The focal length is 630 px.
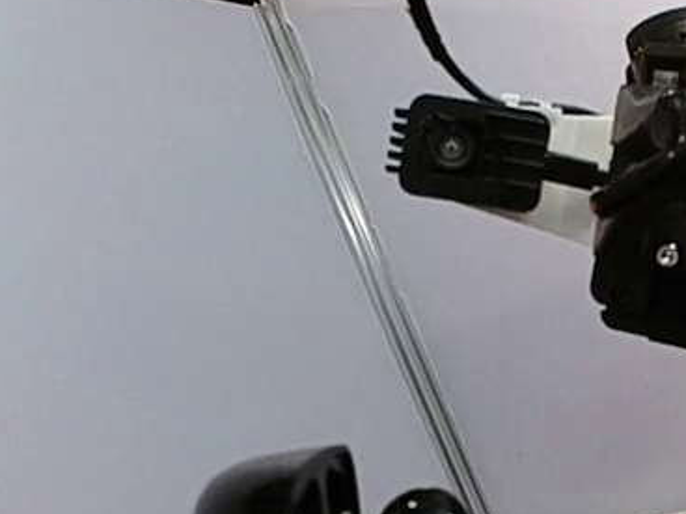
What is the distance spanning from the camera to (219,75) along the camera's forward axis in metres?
0.905

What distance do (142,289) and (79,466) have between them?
0.695 feet

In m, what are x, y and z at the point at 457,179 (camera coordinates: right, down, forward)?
(0.038, -0.026, 0.206)

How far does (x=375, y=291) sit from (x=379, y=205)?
0.127 m

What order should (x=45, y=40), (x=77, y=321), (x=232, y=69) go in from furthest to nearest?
(x=232, y=69) → (x=45, y=40) → (x=77, y=321)

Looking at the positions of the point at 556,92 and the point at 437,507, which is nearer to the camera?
the point at 437,507

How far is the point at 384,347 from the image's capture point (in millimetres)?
901

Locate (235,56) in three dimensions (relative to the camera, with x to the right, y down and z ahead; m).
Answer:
(-0.172, -0.314, 0.948)

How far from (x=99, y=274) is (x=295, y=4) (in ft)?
1.906

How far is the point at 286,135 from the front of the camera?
95.4cm

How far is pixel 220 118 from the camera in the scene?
0.874m

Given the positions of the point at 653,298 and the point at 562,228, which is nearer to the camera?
the point at 653,298

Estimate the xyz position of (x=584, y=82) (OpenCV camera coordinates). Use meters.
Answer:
(0.285, -0.217, 0.703)

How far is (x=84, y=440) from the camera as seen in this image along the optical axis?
56.3 centimetres

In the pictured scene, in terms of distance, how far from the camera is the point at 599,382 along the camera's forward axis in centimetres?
73.2

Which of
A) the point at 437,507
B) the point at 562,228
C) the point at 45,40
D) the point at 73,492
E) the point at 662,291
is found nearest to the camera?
the point at 437,507

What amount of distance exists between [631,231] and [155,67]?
31.06 inches

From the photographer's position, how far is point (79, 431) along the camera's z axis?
0.564m

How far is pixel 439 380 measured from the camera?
89.8 cm

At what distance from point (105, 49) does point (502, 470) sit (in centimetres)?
80.7

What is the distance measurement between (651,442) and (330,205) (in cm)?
56.8

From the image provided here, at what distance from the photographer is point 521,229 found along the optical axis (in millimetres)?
784

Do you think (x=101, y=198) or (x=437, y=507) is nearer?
(x=437, y=507)
